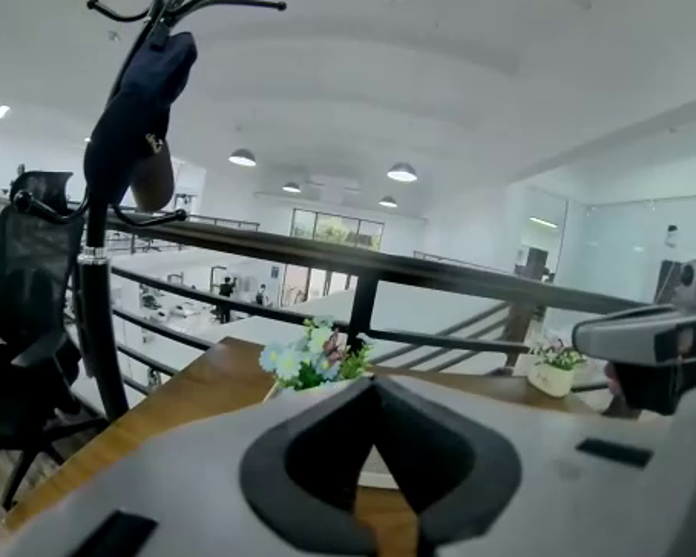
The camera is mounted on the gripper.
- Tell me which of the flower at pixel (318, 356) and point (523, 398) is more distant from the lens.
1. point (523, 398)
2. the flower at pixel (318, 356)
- 1
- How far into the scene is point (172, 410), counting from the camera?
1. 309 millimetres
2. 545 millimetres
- 1
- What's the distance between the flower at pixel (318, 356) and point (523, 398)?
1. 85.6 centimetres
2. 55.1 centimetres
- 2
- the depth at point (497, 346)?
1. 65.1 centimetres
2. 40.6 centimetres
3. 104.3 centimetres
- 1
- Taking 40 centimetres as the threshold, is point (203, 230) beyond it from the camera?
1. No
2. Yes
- 2
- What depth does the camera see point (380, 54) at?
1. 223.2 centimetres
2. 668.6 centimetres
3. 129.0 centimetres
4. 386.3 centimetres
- 1
